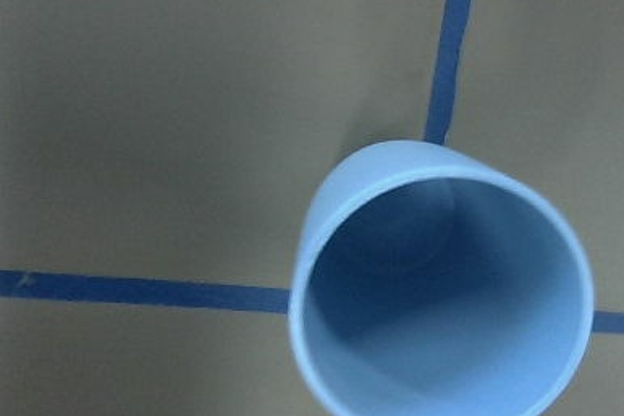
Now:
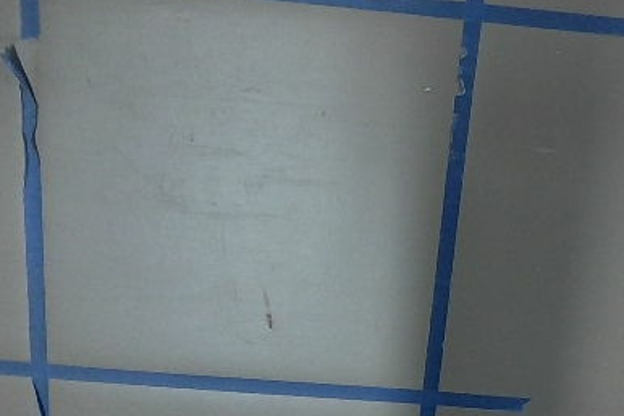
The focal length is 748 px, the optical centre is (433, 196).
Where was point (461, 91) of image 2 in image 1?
out of view
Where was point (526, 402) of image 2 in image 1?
out of view
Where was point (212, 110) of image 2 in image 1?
out of view
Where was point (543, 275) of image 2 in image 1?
out of view
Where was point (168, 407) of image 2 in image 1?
out of view
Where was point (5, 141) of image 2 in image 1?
out of view
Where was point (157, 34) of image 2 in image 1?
out of view
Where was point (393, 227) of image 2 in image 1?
out of view
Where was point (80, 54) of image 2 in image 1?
out of view
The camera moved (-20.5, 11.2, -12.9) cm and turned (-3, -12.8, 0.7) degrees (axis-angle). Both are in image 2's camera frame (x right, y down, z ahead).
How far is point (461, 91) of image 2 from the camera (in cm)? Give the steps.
Match in image 1: out of view, so can't triangulate
Depth by eye ≈ 42.8 cm
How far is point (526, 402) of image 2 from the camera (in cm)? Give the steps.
Match in image 1: out of view, so can't triangulate
Depth by eye ≈ 48.0 cm
